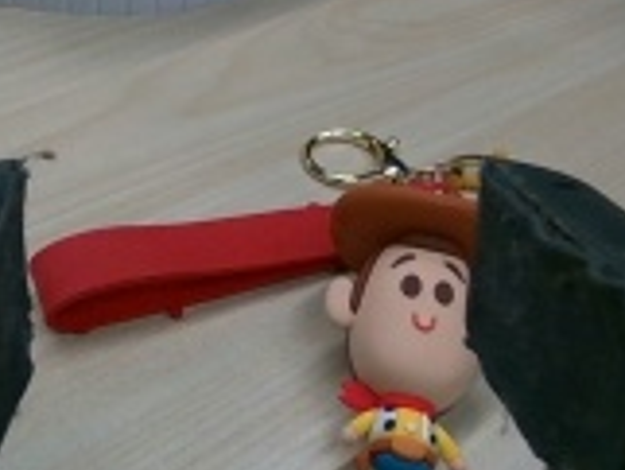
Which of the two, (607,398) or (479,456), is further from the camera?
(479,456)

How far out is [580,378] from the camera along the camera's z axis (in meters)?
0.085

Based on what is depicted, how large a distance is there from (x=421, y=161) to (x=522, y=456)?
0.092m

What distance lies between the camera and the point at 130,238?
184 mm

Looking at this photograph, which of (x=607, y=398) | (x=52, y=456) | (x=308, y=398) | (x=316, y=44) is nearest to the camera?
(x=607, y=398)

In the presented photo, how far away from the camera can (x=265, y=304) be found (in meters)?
0.193

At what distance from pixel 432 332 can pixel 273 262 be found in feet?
0.140

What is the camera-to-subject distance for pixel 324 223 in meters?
0.206

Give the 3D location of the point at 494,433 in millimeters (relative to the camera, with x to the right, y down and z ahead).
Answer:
(35, 39, 179)

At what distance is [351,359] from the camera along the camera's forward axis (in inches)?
6.74

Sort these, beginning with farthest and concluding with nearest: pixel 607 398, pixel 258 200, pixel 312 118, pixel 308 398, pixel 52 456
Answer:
pixel 312 118 > pixel 258 200 > pixel 308 398 > pixel 52 456 > pixel 607 398

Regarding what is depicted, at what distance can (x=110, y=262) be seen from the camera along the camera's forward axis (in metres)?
0.177

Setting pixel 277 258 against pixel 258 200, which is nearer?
pixel 277 258

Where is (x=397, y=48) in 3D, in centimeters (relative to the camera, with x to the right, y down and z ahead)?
(2.8, -6.3, 28.8)

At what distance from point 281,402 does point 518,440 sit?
4.7cm

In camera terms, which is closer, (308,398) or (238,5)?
(308,398)

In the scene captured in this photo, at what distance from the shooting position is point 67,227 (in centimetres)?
20.1

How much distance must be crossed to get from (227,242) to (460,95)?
113 millimetres

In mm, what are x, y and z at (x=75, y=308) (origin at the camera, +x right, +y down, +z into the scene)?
(-50, 16, 174)

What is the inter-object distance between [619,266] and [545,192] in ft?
0.059

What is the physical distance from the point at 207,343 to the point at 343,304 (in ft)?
0.101

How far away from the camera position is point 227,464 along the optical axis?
16.2 cm

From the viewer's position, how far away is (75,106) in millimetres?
237
